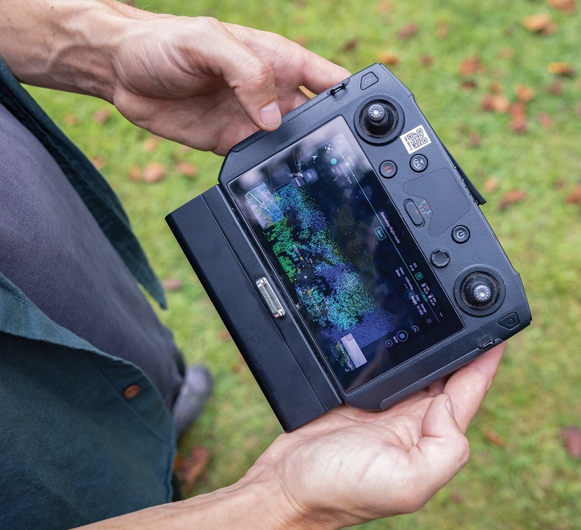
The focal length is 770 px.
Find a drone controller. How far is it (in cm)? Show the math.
Pixel: (350, 253)
Edge pixels: (280, 128), (425, 384)
Apparent size = sqrt((425 - 280)^2 + (384 - 128)^2) = 294 px
Actual size ≈ 17.4 cm
Distance = focal length * actual size / apparent size = 770 * 17.4 / 294 = 45.6 cm
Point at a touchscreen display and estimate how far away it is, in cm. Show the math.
Pixel: (345, 256)
Edge pixels: (285, 149), (404, 361)
Apparent size = sqrt((404 - 285)^2 + (361 - 149)^2) = 243 px
Actual size ≈ 14.3 cm
Distance = focal length * actual size / apparent size = 770 * 14.3 / 243 = 45.3 cm
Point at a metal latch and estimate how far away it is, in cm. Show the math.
Pixel: (270, 298)
Edge pixels: (260, 279), (280, 316)
Apparent size = sqrt((280 - 260)^2 + (316 - 279)^2) = 42 px
Actual size ≈ 2.5 cm
Distance = focal length * actual size / apparent size = 770 * 2.5 / 42 = 45.8 cm
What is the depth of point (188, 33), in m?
0.440
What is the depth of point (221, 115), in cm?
50.3
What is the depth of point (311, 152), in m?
0.461
